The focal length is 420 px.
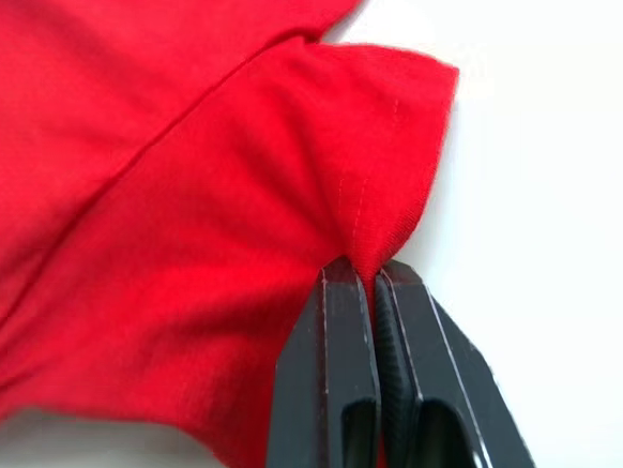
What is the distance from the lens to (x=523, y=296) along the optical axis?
3.93 inches

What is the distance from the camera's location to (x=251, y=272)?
0.10 metres

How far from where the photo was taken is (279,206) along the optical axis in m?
0.11

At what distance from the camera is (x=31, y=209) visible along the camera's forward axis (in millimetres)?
111

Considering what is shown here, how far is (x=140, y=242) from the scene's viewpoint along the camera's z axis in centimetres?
10.7

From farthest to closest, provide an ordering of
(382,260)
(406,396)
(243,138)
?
(243,138), (382,260), (406,396)

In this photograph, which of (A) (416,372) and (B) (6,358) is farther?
(B) (6,358)

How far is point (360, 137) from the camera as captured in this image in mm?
105

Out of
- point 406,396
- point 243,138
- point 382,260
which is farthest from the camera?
point 243,138

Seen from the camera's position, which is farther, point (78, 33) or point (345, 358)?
point (78, 33)

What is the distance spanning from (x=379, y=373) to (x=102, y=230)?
0.08m

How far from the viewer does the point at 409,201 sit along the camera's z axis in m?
0.09

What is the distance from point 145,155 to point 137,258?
0.03 m

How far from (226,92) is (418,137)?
0.06 m

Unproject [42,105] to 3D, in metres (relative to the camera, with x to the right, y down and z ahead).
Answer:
(-0.084, -0.040, 0.130)

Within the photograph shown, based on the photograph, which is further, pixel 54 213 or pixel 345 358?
pixel 54 213

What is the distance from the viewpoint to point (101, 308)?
101 millimetres

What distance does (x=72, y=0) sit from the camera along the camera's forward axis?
142 mm

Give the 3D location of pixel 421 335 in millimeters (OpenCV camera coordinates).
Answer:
(17, 16, 66)

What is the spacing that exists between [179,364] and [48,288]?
0.145 ft

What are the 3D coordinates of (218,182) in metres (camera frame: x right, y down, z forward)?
(-0.024, -0.014, 0.111)

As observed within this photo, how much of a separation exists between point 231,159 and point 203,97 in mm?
25

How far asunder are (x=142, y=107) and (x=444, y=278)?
99 mm
